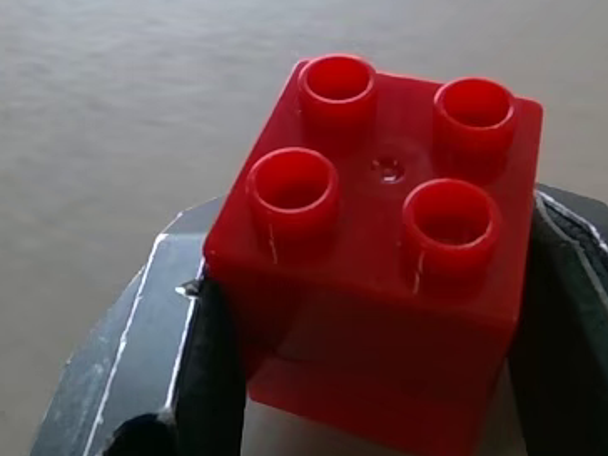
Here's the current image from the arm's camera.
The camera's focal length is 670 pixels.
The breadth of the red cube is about 33 mm.
